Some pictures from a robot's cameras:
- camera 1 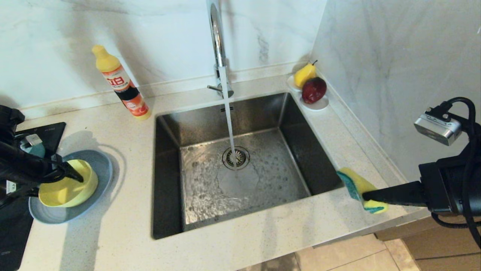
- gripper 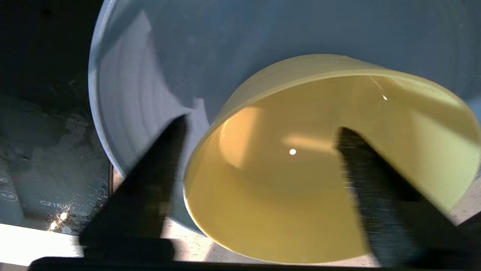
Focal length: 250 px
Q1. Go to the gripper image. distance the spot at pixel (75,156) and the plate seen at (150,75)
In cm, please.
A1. The spot at pixel (75,156) and the plate seen at (150,75) are 9.1 centimeters apart.

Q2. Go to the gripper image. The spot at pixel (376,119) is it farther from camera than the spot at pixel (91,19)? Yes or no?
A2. yes

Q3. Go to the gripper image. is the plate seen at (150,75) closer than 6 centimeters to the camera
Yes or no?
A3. no

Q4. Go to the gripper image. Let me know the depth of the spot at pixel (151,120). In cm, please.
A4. Measured from the camera, the spot at pixel (151,120) is 15.3 centimeters away.

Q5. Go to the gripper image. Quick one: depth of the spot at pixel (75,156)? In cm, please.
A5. Measured from the camera, the spot at pixel (75,156) is 17.1 centimeters away.

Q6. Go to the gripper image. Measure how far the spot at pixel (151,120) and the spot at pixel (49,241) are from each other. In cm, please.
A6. distance from the spot at pixel (151,120) to the spot at pixel (49,241) is roughly 18.2 centimeters

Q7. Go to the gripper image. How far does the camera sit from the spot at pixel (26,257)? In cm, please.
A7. Along the camera's viewing axis, the spot at pixel (26,257) is 23.1 centimeters out.

